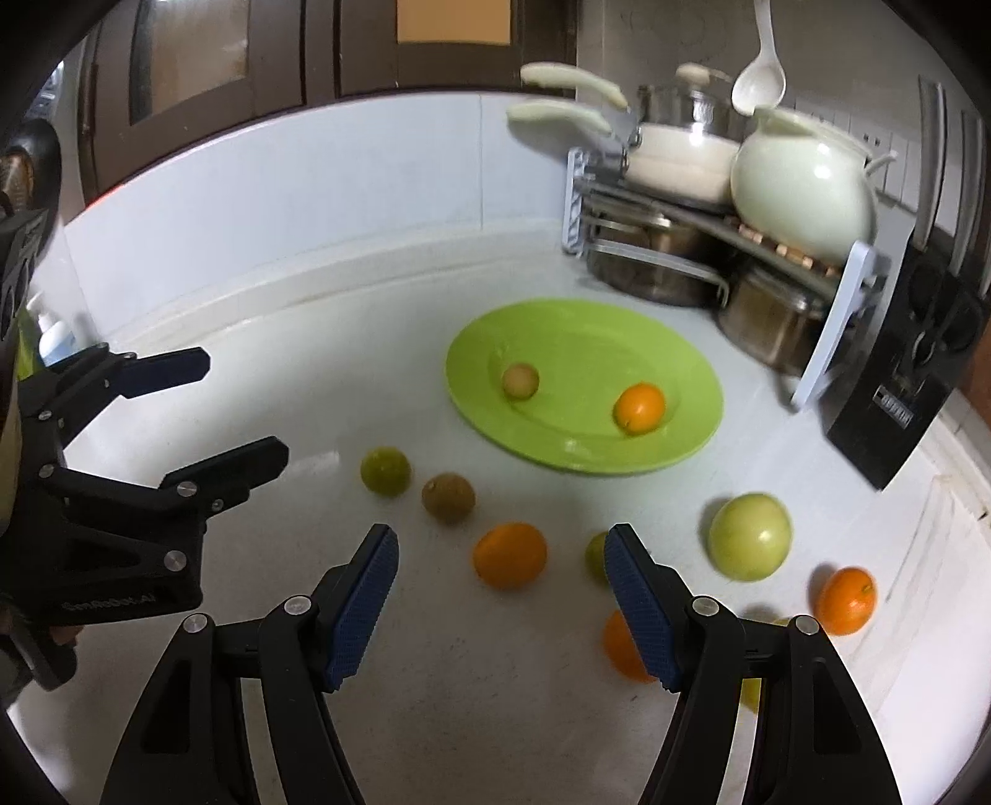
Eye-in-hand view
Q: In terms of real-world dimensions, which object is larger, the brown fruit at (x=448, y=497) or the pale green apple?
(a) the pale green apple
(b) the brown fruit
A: a
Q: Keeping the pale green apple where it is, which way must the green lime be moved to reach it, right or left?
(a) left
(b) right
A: b
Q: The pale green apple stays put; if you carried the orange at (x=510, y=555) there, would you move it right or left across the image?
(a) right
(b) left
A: a
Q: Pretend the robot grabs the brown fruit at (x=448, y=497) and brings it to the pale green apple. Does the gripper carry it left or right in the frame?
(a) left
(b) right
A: b
